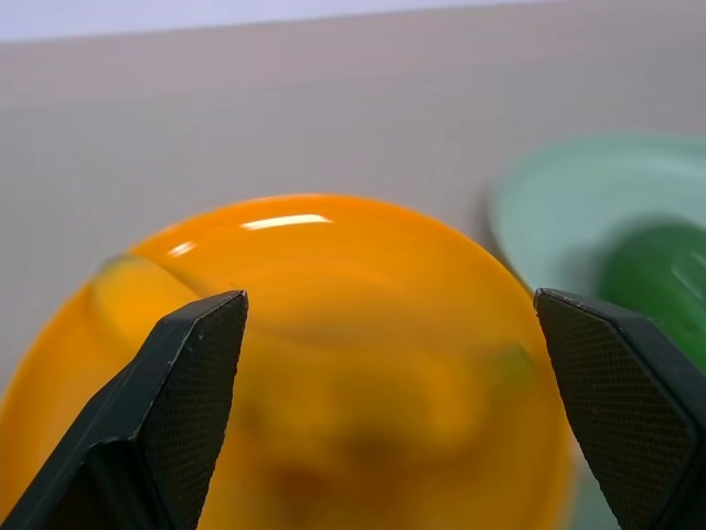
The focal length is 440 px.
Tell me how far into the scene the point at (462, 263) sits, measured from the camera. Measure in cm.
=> I'd say 21.6 cm.
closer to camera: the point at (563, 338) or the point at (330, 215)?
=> That's the point at (563, 338).
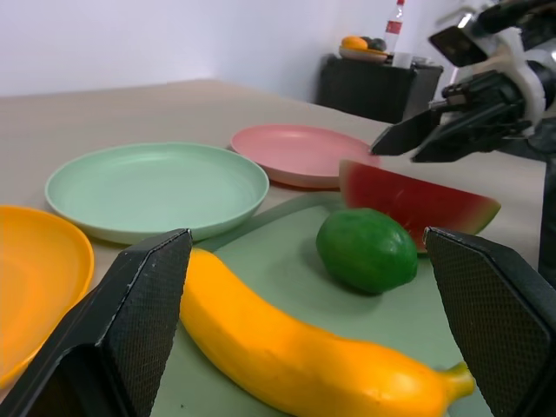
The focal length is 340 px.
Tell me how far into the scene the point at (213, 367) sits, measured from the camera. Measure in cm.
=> I'd say 17.5 cm.
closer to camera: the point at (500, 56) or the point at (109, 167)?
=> That's the point at (500, 56).
